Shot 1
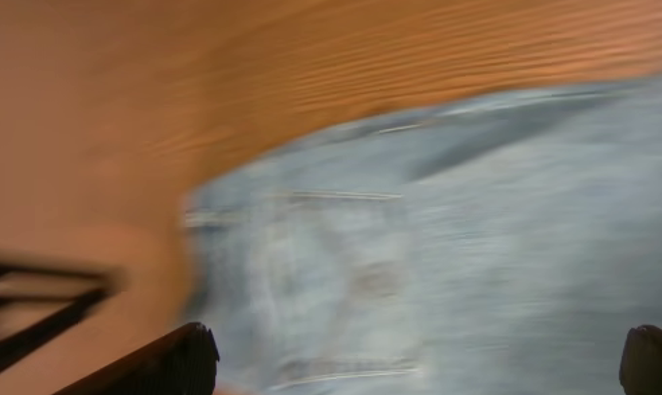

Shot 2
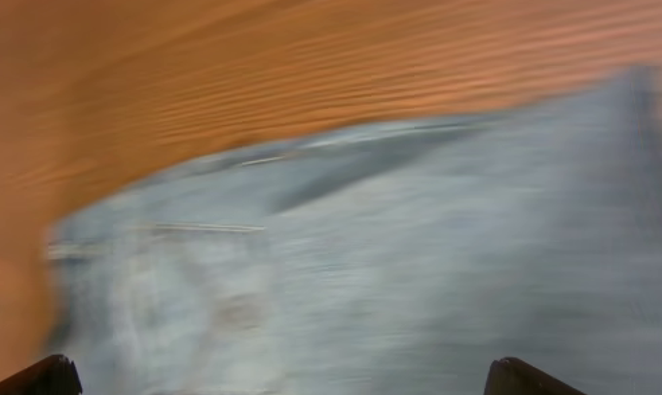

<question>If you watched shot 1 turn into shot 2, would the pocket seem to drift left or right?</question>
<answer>Left.</answer>
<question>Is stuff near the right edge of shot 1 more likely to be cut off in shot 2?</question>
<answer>No.</answer>
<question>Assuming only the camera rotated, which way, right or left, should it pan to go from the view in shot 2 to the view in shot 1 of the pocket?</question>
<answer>Left.</answer>
